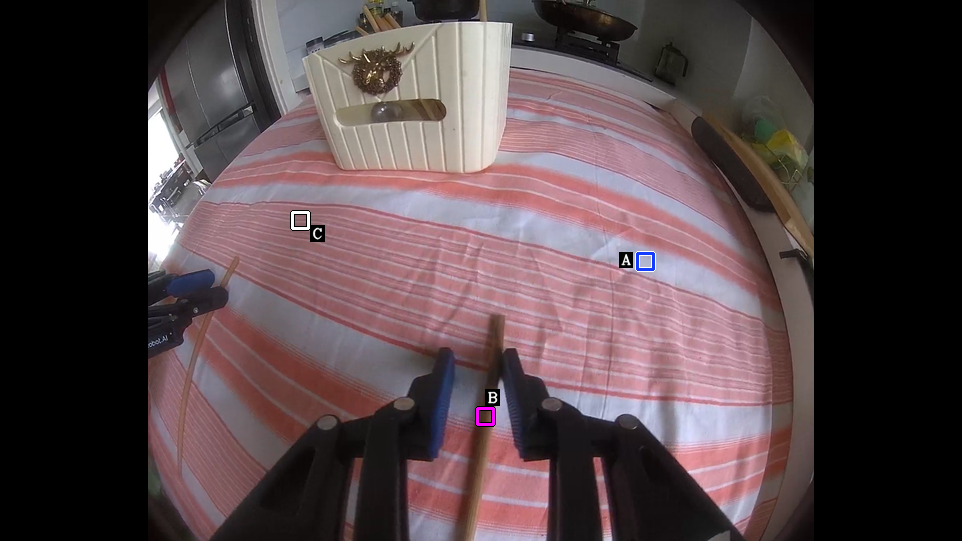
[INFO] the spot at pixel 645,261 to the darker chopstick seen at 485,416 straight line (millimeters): 147
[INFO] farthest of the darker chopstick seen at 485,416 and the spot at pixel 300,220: spot at pixel 300,220
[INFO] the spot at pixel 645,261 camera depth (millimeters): 153
